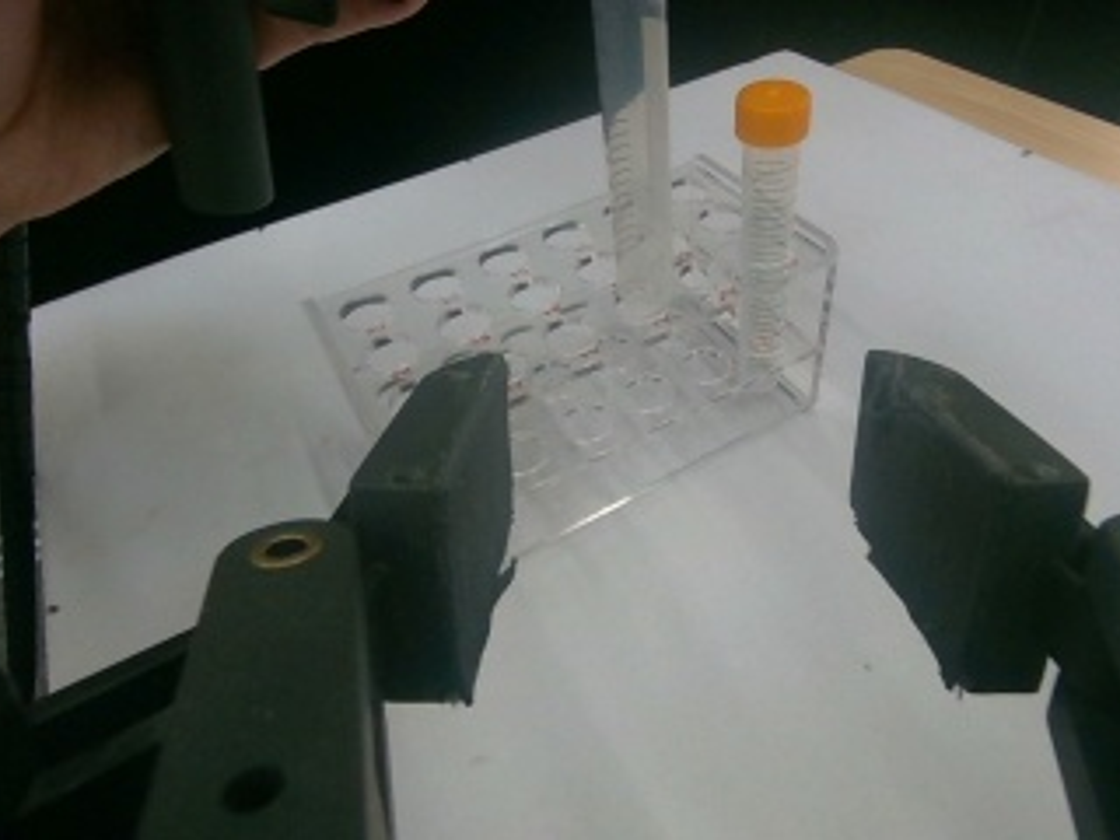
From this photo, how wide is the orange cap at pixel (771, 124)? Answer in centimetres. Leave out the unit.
2.0
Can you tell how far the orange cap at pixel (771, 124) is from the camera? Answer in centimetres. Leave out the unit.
20.6
